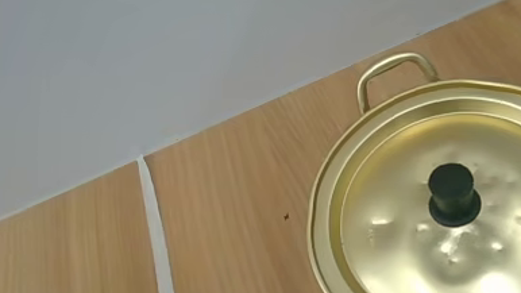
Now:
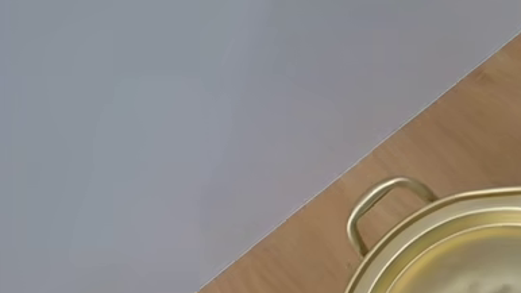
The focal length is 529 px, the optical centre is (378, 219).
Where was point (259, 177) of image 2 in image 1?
[288, 36]
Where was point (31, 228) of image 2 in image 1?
[81, 11]
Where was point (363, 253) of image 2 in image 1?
[366, 109]
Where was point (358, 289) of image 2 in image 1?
[354, 137]
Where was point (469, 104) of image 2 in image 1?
[489, 27]
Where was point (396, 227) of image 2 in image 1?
[400, 94]
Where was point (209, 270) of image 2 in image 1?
[219, 113]
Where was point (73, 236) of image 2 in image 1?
[113, 34]
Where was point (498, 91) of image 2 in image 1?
[519, 22]
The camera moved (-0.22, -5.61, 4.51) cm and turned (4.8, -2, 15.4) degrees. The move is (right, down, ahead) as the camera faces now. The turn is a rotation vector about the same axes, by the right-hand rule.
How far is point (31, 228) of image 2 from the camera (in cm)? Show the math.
Match in image 1: (81, 11)
Lens distortion: small
Without the rotation = (81, 11) rotated by (-4.8, 2, -15.4) degrees = (74, 143)
Disparity in y = 143 - 228 = -85 px
Pixels from centre = 143 - 219 = -76 px
Depth = (focal length * move down - pixels from centre * move ahead) / disparity = (529 * (-5.61) - (-76) * 4.51) / (-85) = (-2967.69 - (-342.76)) / (-85) = -2624.93 / (-85) = 30.9 cm
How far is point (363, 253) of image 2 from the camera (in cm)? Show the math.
Match in image 1: (366, 109)
Lens distortion: small
Without the rotation = (366, 109) rotated by (-4.8, 2, -15.4) degrees = (362, 159)
Disparity in y = 159 - 253 = -94 px
Pixels from centre = 159 - 219 = -60 px
Depth = (focal length * move down - pixels from centre * move ahead) / disparity = (529 * (-5.61) - (-60) * 4.51) / (-94) = (-2967.69 - (-270.6)) / (-94) = -2697.09 / (-94) = 28.7 cm
